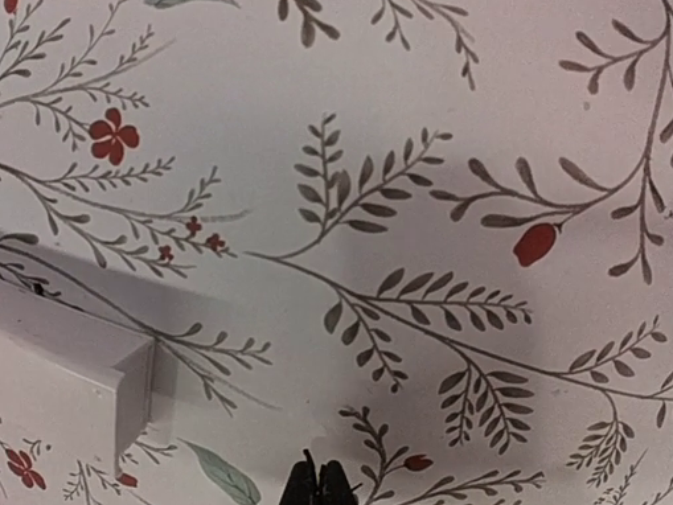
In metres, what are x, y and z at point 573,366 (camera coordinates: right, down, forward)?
(0.057, 0.027, 0.096)

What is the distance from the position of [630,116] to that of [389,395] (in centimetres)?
8.6

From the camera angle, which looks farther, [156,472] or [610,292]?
[156,472]

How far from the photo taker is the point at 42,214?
4.07 inches

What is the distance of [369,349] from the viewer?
100 mm

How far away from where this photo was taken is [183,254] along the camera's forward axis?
10.1cm

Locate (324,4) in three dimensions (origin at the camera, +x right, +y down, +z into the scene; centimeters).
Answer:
(-0.2, -5.4, 8.9)

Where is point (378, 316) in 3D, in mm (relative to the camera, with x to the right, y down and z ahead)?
(9, 14, 99)

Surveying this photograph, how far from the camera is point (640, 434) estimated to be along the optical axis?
97mm

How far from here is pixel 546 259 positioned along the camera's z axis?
0.306 feet

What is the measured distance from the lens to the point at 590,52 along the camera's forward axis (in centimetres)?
8.4

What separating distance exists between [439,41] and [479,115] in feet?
0.06

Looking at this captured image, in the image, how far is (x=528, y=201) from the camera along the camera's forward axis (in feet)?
0.30

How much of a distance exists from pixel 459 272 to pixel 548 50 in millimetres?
54

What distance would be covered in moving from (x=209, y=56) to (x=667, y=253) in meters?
0.12

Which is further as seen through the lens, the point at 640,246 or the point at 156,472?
the point at 156,472

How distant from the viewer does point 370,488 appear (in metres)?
0.11

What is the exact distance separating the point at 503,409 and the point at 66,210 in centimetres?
12.1

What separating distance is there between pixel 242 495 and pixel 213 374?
0.04 meters

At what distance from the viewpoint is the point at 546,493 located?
103 mm

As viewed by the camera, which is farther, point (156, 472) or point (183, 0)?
point (156, 472)
